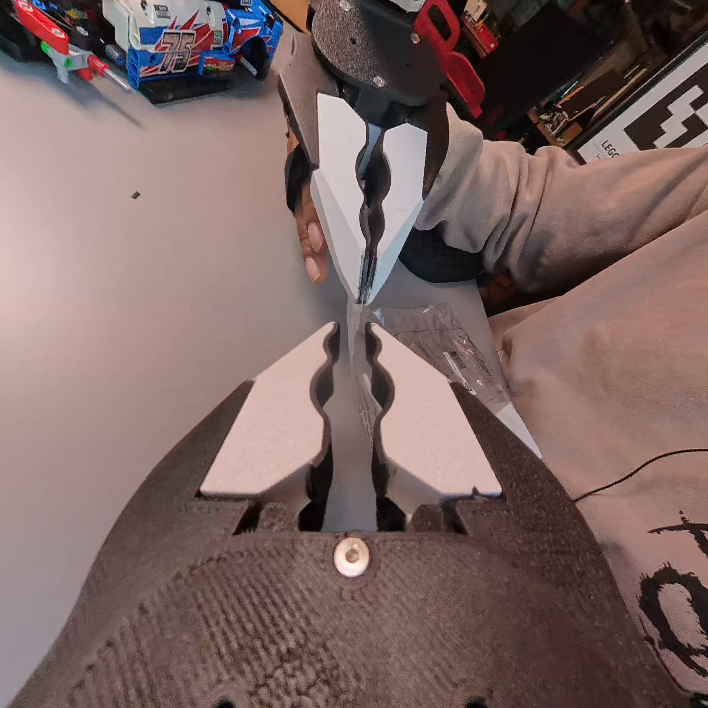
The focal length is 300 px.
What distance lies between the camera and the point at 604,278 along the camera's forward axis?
0.304 m

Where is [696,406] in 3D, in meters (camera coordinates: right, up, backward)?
(0.260, -0.040, -0.226)

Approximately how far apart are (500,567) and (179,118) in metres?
0.316

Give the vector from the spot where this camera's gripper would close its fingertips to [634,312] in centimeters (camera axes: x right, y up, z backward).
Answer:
(25.9, 2.4, -12.2)

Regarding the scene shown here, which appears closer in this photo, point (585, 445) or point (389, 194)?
point (389, 194)

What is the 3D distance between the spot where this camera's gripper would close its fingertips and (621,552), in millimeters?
270

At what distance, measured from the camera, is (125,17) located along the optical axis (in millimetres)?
183

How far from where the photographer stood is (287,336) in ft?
0.643

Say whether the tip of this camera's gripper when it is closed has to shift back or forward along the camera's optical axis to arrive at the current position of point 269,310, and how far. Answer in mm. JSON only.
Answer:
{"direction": "forward", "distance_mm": 44}

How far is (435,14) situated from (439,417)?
1557 mm

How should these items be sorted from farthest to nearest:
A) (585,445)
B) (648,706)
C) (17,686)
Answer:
(585,445), (17,686), (648,706)

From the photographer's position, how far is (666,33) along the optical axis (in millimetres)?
3935

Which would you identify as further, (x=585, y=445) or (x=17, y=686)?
(x=585, y=445)

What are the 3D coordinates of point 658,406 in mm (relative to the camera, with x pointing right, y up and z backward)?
(247, -42, -241)

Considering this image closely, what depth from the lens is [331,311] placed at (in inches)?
9.05

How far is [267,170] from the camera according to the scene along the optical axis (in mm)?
258

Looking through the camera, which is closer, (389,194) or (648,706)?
(648,706)

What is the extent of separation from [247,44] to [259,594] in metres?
0.427

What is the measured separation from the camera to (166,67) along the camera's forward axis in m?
0.218

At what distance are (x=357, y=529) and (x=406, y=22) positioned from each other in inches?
11.10

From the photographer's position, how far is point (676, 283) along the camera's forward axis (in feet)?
0.855

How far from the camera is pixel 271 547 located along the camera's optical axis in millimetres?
51

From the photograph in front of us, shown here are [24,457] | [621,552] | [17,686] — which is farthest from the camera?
[621,552]

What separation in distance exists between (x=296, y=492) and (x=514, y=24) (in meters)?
7.145

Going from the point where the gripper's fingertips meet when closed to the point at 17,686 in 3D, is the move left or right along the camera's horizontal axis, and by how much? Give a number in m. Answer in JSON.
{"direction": "left", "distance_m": 0.099}

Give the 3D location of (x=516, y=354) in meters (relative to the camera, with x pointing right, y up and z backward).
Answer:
(0.191, -0.001, -0.350)

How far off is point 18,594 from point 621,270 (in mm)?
450
